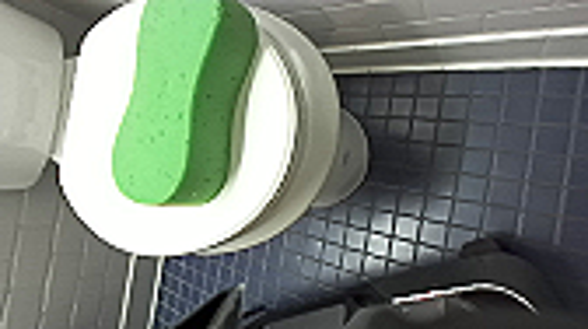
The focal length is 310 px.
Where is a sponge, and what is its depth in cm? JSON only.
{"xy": [183, 99], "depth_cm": 28.6}
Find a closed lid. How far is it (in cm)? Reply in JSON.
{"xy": [271, 166], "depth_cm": 30.2}
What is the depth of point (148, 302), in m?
1.027
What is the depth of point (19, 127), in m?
0.551
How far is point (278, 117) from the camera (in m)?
0.303
